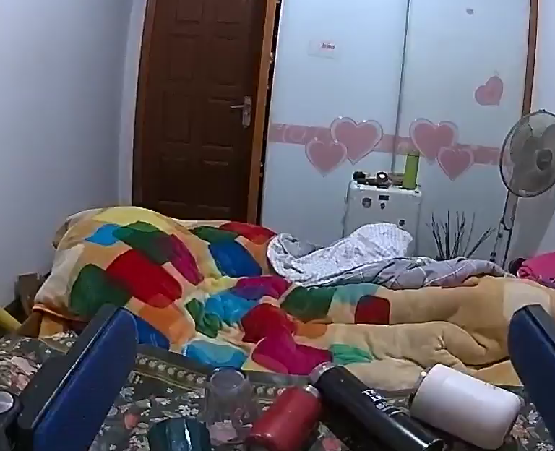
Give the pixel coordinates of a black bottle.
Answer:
[377, 418]

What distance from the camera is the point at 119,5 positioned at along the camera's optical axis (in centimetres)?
250.4

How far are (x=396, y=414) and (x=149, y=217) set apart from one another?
2.997ft

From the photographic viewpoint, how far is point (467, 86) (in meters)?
2.226

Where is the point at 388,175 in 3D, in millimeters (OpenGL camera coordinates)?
(557, 247, -2181)

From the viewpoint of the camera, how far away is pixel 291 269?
1255mm

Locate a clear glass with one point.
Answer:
(230, 397)

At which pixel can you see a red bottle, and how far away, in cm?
(283, 422), 48.4 cm

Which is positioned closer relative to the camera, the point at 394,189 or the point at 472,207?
the point at 394,189

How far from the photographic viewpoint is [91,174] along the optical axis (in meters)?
2.543

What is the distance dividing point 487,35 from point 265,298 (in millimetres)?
2038

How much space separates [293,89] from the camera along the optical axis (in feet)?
7.514

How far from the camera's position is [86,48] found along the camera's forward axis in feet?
7.135

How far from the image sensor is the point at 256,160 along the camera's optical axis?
233.8cm

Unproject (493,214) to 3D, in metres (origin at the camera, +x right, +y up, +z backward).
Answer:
(1.250, 0.048, -2.375)

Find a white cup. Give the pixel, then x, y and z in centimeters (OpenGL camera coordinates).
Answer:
(464, 404), at (22.6, -23.0, -49.1)

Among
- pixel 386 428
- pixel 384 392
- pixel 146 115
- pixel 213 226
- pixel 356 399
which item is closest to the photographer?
pixel 386 428

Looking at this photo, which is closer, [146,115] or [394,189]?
[394,189]

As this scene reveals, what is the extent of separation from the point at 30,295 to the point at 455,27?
2548 millimetres

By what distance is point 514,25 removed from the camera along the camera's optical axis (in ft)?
6.923

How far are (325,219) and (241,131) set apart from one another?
92.8 centimetres

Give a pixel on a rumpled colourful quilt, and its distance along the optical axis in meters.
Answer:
(265,295), 1.056 meters
